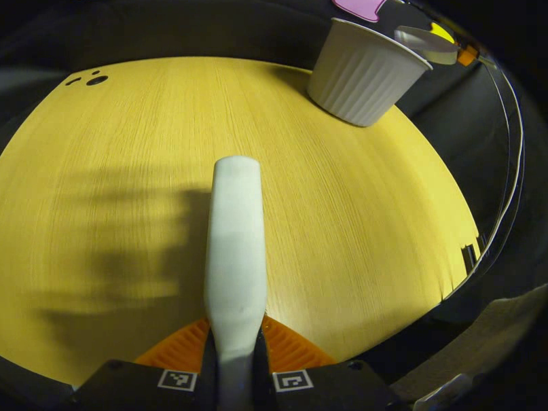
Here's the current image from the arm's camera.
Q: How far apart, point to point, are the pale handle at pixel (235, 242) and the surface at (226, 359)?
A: 7.8 centimeters
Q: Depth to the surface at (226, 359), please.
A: 8.8 centimeters
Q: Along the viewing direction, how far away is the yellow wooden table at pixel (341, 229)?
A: 27.6 centimeters
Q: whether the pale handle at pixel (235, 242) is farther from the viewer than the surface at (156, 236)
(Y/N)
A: N
